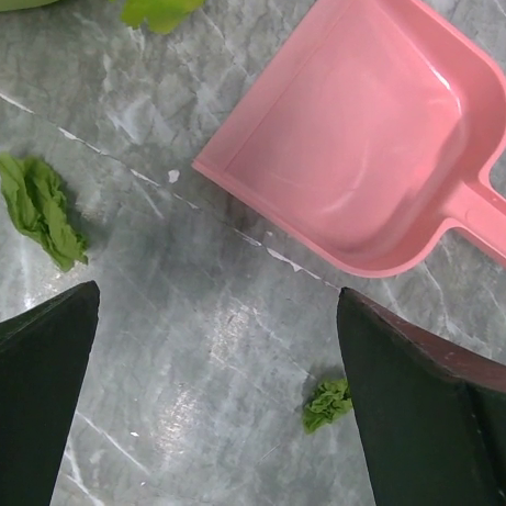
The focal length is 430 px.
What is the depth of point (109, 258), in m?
0.23
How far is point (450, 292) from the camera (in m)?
0.26
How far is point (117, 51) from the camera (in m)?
0.22
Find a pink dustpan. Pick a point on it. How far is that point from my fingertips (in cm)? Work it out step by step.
Where the fingertips would meet: at (217, 296), depth: about 14.9 cm
Pink dustpan: at (366, 138), depth: about 24.4 cm
Forward = object depth - fingertip depth = 24.4 - 14.9 = 9.5 cm
Right of the fingertips: about 8.1 cm
Down from the fingertips: about -7.8 cm
Distance = sqrt(forward^2 + right^2 + down^2) = sqrt(9.5^2 + 8.1^2 + (-7.8)^2) = 14.7 cm
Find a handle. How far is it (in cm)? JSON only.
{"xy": [491, 221], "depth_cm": 23.2}
